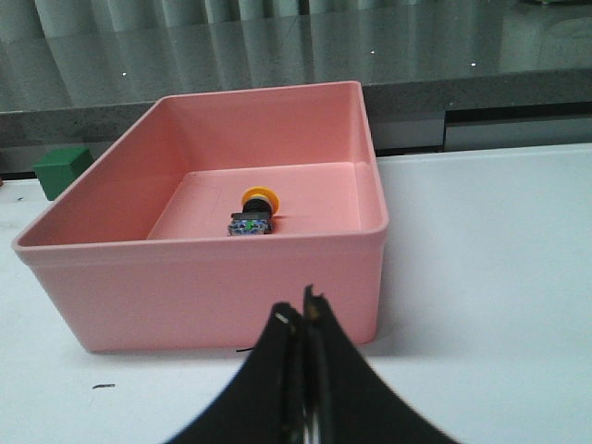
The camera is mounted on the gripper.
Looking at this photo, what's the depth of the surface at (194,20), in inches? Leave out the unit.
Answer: 45.5
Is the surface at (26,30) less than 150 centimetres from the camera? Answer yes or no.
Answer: yes
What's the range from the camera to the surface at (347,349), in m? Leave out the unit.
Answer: 0.088
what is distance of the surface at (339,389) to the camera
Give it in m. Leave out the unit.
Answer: 0.074
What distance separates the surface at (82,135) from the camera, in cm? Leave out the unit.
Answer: 59.9
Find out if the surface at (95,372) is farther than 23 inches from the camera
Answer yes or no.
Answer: no
